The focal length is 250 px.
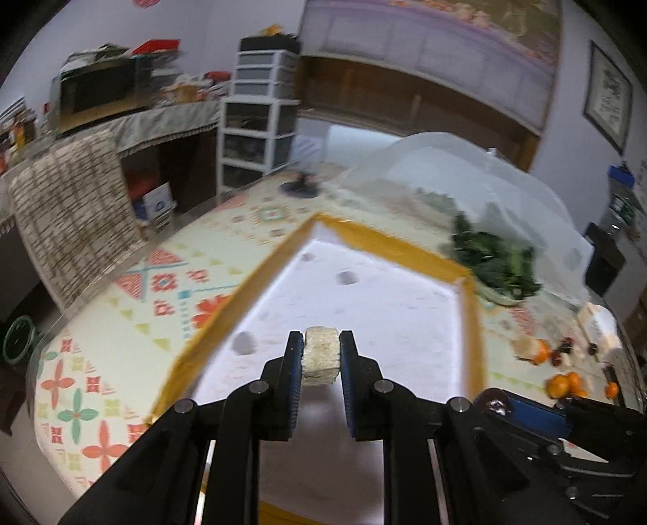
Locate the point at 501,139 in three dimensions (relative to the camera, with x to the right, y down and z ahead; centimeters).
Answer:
(111.3, -83.0, 106.3)

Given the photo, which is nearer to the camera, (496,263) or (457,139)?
(496,263)

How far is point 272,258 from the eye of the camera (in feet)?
0.837

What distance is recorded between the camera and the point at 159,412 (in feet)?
0.372

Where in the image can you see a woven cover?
(72,218)

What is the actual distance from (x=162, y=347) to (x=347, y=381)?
7.49 inches

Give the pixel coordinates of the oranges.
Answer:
[566, 383]

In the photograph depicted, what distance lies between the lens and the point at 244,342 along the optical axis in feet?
0.694

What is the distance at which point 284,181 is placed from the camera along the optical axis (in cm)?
51.6

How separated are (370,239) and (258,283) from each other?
0.169 meters

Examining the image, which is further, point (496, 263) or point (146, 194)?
point (146, 194)

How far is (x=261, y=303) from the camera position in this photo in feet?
0.817

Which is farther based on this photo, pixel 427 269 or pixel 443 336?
pixel 427 269

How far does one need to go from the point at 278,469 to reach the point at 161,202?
146.7 centimetres

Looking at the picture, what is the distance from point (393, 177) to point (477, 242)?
230mm

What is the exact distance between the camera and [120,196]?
60.0cm

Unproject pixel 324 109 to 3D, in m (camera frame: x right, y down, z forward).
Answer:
(0.023, -1.090, 1.389)

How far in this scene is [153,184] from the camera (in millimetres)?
1130

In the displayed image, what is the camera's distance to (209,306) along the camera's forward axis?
0.238 meters
